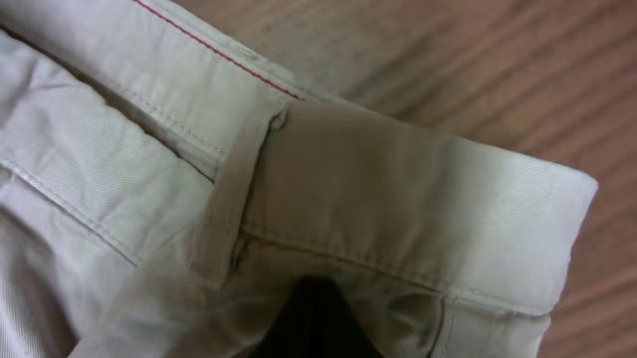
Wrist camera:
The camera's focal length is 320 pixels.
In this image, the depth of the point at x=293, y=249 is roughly 12.1 cm.
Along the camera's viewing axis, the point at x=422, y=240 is 11.9 cm out.
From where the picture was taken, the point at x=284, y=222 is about 12.0 cm away.
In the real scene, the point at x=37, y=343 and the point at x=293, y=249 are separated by 11.2 cm, point to point.
